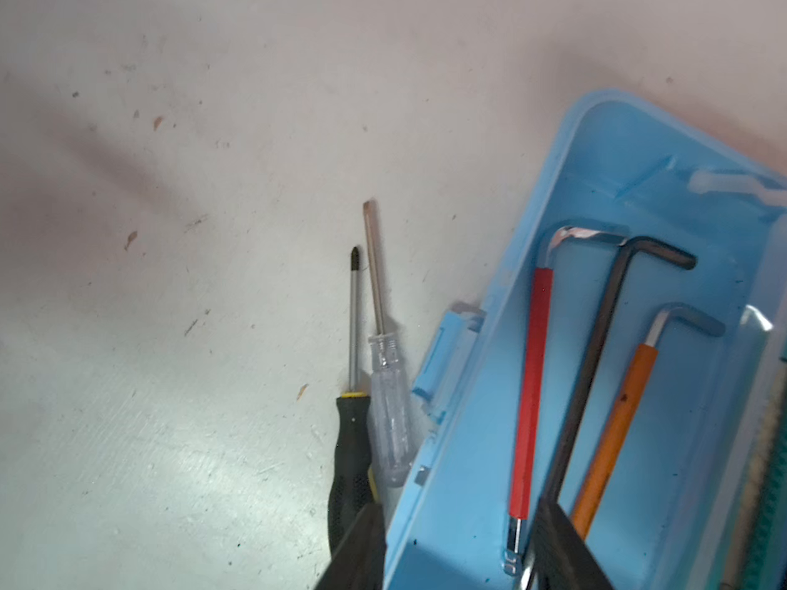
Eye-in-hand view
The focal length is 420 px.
Question: Which side of the frame should the arm head for if it wants to touch the light-blue case located at (610, 127): left or right?
Answer: right

Question: In the camera's view, which direction should the gripper travel to reach the hex keys located at (528, 399), left or right?
Answer: right

Question: In the camera view, which side of the hex keys located at (528, 399), right or left, faces toward the gripper?
Answer: left

